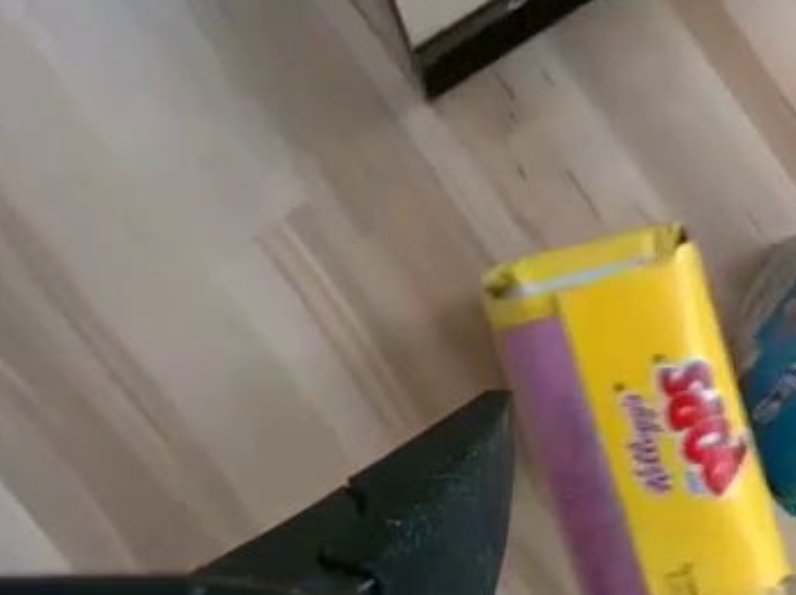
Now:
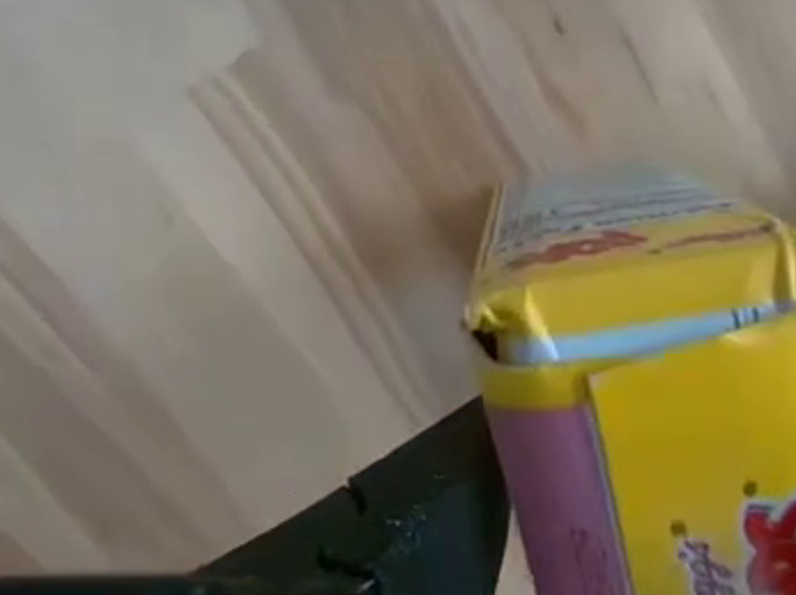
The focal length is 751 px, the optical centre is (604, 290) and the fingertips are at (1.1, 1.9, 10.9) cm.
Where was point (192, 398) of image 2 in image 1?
[250, 474]
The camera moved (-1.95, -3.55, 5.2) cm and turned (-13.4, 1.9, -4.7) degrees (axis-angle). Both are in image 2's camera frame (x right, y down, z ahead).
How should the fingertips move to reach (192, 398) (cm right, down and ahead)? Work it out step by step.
In image 1: (250, 474)
Lens distortion: small
Without the rotation = (250, 474) rotated by (13.4, -1.9, 4.7) degrees = (222, 266)
Parallax in y = 266 - 398 = -132 px
Pixels from centre = 266 - 290 = -24 px
Depth = (focal length × move down - pixels from centre × move ahead) / parallax = (751 × (-3.55) - (-24) × 5.2) / (-132) = (-2666.05 - (-124.8)) / (-132) = -2541.25 / (-132) = 19.3 cm
Right of the camera ≈ -10.8 cm
Down from the camera ≈ 2.8 cm
Offset = (right, down, depth) - fingertips = (-10.8, 2.8, 19.3) - (1.1, 1.9, 10.9) = (-11.9, 0.9, 8.4) cm
Between the fingers? no
